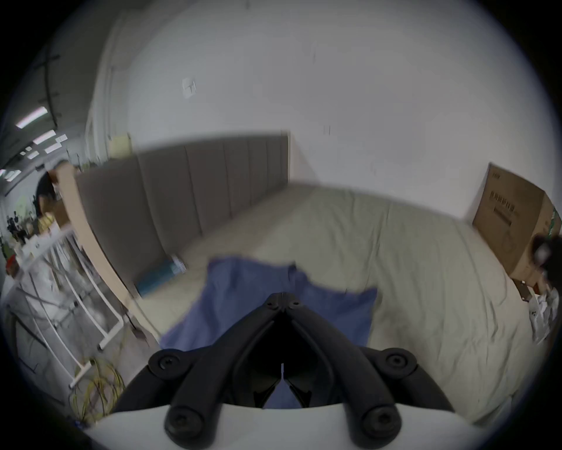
Input: farther from camera: the surface at (212, 240) or the surface at (201, 130)?
Output: Of the two, the surface at (212, 240) and the surface at (201, 130), the farther is the surface at (201, 130).
Input: Estimate depth: the surface at (349, 331).
Output: Relative to the camera, the surface at (349, 331) sits at a depth of 10.2 in.
Input: i need the depth for the surface at (296, 288)
Output: The camera's distance to the surface at (296, 288) comes out to 13.7 in.
Input: Is the surface at (245, 161) more in the foreground than the surface at (263, 329)? (Y/N)
Output: N
